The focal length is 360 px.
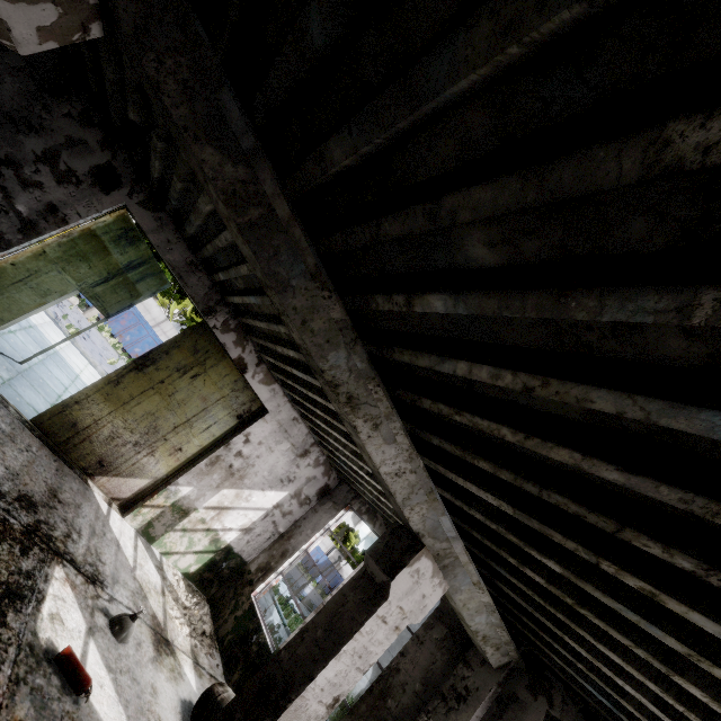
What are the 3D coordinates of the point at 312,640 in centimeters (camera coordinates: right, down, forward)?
(-51, 299, 385)

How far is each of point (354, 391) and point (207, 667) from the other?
7.43 meters

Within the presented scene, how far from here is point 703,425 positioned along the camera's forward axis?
1426 mm

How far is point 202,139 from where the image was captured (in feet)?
8.09

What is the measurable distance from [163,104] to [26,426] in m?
7.57

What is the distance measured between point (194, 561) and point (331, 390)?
27.4 feet

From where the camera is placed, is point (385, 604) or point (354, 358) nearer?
point (354, 358)

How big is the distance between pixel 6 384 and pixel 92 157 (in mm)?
5055

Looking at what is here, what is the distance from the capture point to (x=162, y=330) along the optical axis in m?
31.6

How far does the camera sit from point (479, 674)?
17.9 ft

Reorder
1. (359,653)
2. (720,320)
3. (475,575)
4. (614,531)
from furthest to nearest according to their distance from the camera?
(475,575)
(359,653)
(614,531)
(720,320)

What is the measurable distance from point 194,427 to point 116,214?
495 cm

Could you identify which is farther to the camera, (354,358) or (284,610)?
(284,610)

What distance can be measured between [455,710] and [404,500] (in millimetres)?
3872

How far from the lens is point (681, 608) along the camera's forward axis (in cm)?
217

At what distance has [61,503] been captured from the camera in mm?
6355

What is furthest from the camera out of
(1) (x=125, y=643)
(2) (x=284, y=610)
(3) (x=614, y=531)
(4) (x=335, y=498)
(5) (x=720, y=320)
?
(2) (x=284, y=610)

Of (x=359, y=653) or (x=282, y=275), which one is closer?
(x=282, y=275)

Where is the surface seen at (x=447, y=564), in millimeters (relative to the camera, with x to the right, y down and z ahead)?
(1069, 2504, 4414)

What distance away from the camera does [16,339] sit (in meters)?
9.72

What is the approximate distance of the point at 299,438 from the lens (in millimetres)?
9961

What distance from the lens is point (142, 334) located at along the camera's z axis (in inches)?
984

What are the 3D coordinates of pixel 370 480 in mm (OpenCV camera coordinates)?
(197, 2473, 7430)
